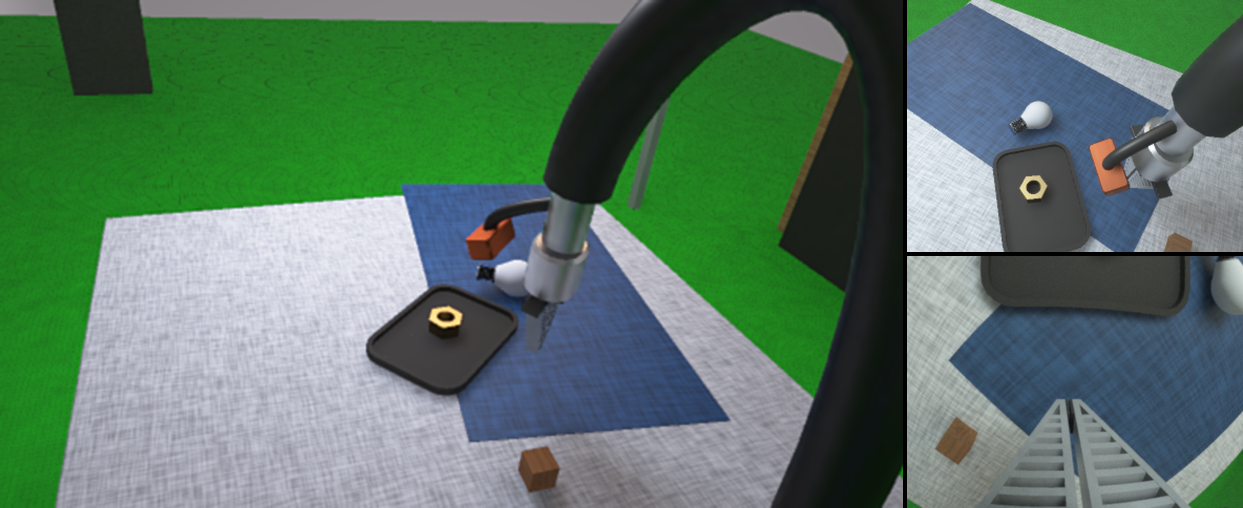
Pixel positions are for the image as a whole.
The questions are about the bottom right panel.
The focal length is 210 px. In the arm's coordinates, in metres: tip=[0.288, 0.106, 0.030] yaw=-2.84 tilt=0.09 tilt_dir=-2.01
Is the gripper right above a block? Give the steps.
Block: pixel (957, 441)
Where the gripper would land: (1057, 375)
Error right in the image ≈ -0.095 m
Error up in the image ≈ -0.053 m
Image right, in the arm's axes = (cos(yaw), sin(yaw)) = (cos(-2.84), sin(-2.84)) = (-0.955, -0.297)
Image up, in the arm's axes = (-sin(yaw), cos(yaw)) = (0.297, -0.955)
Move = error right · image right + error up · image up = -0.095 · (-0.955, -0.297) + (-0.053) · (0.297, -0.955) = (0.075, 0.079) m
New position = tip + move = (0.288, 0.106) + (0.075, 0.079) = (0.363, 0.185) m
Distance to move = √(0.075² + 0.079²) = 0.109 m
Lined up (within 0.02 m)? 0.109 ≥ 0.02, so no
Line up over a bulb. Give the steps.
Bulb: pixel (1233, 285)
Where the gripper would land: (1057, 375)
Error right in the image ≈ 0.156 m
Error up in the image ≈ 0.100 m
Image right, in the arm's axes = (cos(yaw), sin(yaw)) = (cos(-2.84), sin(-2.84)) = (-0.955, -0.297)
Image up, in the arm's axes = (-sin(yaw), cos(yaw)) = (0.297, -0.955)
Move = error right · image right + error up · image up = 0.156 · (-0.955, -0.297) + 0.100 · (0.297, -0.955) = (-0.119, -0.142) m
New position = tip + move = (0.288, 0.106) + (-0.119, -0.142) = (0.169, -0.036) m
Distance to move = √((-0.119)² + (-0.142)²) = 0.185 m
Lined up to begin with (within 0.02 m)? 0.185 ≥ 0.02, so no
